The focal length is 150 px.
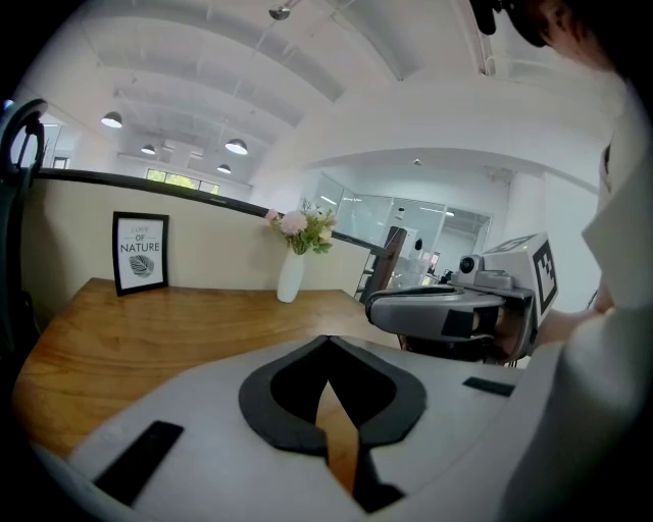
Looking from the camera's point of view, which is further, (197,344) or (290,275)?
(290,275)

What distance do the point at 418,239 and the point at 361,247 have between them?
2.724 metres

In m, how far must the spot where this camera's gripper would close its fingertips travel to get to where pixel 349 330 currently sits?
0.391

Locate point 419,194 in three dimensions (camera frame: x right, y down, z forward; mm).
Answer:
(2033, -1463, 2943)

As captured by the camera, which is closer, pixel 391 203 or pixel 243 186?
pixel 391 203

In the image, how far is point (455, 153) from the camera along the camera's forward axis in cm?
106.3

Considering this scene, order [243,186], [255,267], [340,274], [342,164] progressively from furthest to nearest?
1. [243,186]
2. [342,164]
3. [340,274]
4. [255,267]

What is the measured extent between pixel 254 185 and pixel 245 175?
78.5 centimetres

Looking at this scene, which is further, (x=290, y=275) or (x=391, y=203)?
(x=391, y=203)

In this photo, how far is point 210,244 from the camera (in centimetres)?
40.2

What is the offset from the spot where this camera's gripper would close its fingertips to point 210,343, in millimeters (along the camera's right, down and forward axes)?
(-243, 114, 134)

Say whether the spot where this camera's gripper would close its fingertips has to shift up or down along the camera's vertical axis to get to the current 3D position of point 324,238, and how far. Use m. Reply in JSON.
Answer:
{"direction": "up", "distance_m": 0.119}

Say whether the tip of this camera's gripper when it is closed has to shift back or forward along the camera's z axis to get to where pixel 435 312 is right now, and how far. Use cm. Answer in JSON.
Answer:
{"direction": "back", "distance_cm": 1.9}

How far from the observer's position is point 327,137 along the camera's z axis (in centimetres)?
236.6

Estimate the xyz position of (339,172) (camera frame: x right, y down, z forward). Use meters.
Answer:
(0.299, -2.235, 3.598)

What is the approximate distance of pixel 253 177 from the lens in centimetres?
465.9

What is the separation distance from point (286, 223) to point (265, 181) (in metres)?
4.706

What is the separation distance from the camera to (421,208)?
2.975m

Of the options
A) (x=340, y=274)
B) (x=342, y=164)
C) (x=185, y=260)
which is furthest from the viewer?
(x=342, y=164)

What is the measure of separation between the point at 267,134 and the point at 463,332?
5.276 m

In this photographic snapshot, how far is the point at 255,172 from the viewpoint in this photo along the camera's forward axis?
465.6 centimetres

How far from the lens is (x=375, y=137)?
1.665 m

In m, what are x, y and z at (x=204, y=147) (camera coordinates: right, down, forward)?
(-4.119, -3.807, 3.632)

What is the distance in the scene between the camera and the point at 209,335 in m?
0.260

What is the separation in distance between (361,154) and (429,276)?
11.857ft

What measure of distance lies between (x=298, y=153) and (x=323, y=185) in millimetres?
984

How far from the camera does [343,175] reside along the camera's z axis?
3.689 meters
